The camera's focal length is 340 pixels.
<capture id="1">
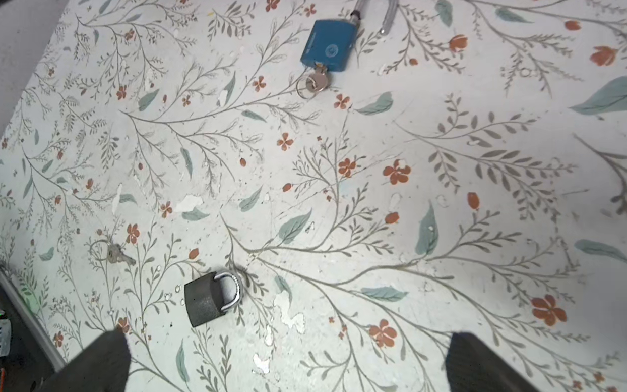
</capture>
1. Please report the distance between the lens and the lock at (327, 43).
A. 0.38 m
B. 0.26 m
B
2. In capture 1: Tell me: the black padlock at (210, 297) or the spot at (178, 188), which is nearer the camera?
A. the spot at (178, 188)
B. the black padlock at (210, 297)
B
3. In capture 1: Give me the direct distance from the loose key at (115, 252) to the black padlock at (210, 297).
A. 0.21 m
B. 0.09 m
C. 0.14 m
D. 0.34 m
C
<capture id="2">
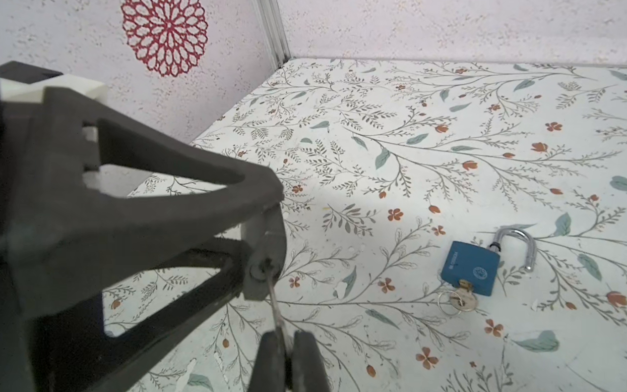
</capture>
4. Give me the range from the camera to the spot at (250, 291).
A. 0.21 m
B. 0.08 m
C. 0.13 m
C
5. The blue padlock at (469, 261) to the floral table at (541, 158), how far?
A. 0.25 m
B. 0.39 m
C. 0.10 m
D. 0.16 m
D
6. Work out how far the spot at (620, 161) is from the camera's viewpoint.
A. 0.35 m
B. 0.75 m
A
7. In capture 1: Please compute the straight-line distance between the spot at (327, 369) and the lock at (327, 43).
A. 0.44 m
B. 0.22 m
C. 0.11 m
B
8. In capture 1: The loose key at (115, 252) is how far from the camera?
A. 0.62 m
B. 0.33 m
B
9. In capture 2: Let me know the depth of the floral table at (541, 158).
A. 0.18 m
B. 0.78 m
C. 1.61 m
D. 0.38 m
D
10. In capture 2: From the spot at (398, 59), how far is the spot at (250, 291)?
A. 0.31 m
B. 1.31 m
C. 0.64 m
C
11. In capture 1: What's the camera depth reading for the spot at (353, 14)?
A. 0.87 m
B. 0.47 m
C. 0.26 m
C
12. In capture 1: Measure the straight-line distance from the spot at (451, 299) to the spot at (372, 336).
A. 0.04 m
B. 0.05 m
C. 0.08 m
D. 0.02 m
B
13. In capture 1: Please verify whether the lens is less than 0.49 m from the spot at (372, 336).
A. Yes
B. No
A
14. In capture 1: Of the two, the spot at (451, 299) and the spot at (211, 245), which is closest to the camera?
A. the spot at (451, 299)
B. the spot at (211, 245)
A
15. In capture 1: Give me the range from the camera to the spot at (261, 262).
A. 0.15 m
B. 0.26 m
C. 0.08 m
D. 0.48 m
B
